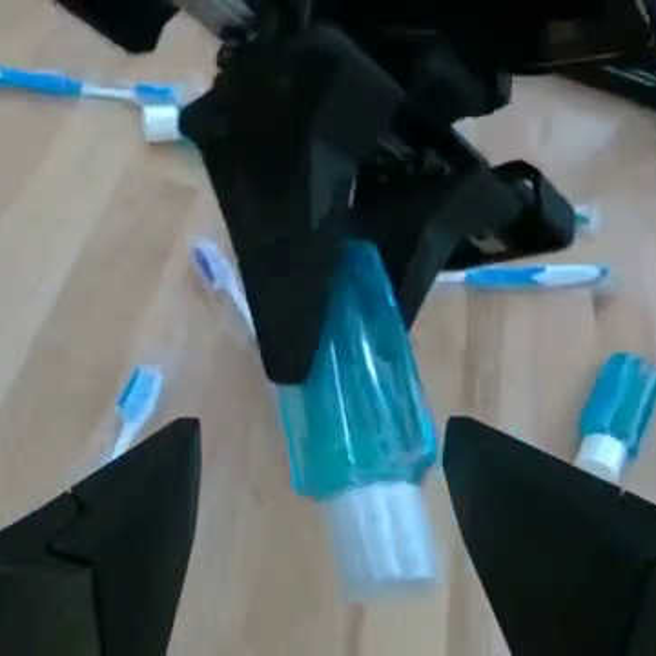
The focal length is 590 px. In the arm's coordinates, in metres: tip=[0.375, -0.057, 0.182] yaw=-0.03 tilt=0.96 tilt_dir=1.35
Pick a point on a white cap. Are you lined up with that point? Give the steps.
White cap: pixel (381, 540)
Where the gripper would land if lowered straight down: (183, 600)
Gap right in the image ≈ 0.017 m
Gap up in the image ≈ -0.013 m, after correcting for the viewing angle (in raw pixels, the point is above the landing spot)
Image right, in the arm's axes = (cos(yaw), sin(yaw)) = (cos(-0.03), sin(-0.03)) = (1.000, -0.030)
Image up, in the arm's axes = (-sin(yaw), cos(yaw)) = (0.030, 1.000)
Move = gap right · image right + gap up · image up = 0.017 · (1.000, -0.030) + (-0.013) · (0.030, 1.000) = (0.017, -0.014) m
Goal = tip + move = (0.375, -0.057) + (0.017, -0.014) = (0.392, -0.071) m
Distance to move = √(0.017² + (-0.014)²) = 0.022 m
Lined up (within 0.02 m)? 0.022 ≥ 0.02, so no
